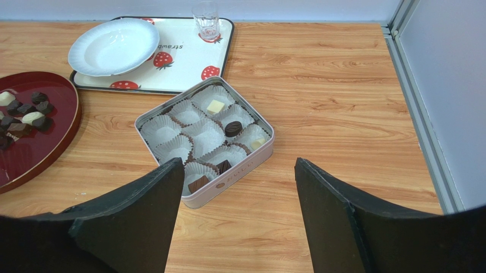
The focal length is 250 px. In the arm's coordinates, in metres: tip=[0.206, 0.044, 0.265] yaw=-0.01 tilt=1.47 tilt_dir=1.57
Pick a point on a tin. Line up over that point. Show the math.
Tin: pixel (234, 177)
Spot straight below the gripper: (249, 242)
Offset right in the picture ≈ -0.022 m
Offset up in the picture ≈ 0.094 m
Picture right, in the arm's axes = (cos(yaw), sin(yaw)) = (cos(-0.01), sin(-0.01)) = (1.000, -0.010)
Picture up, in the arm's axes = (-sin(yaw), cos(yaw)) = (0.010, 1.000)
Move = offset right × picture right + offset up × picture up = -0.022 × (1.000, -0.010) + 0.094 × (0.010, 1.000) = (-0.021, 0.094) m
Goal = tip + move = (0.206, 0.044) + (-0.021, 0.094) = (0.185, 0.138) m
Length of the move = √((-0.021)² + 0.094²) = 0.096 m
Lined up before moving (within 0.02 m)? 0.096 ≥ 0.02, so no
